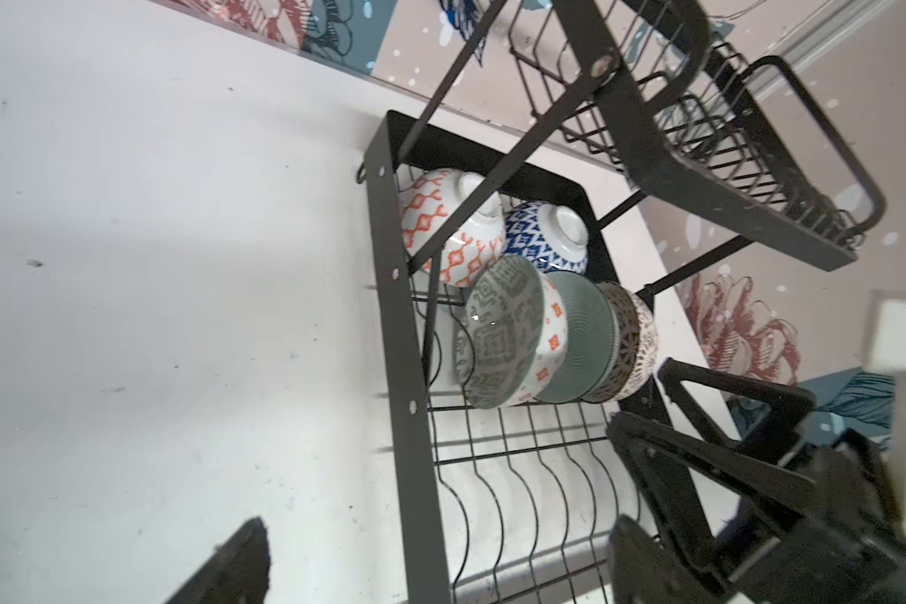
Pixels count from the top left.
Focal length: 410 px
**Question:** What about the dish rack @ (517,487), within 20 cm of the jaw tips?
1) No 2) Yes
**Answer:** 1

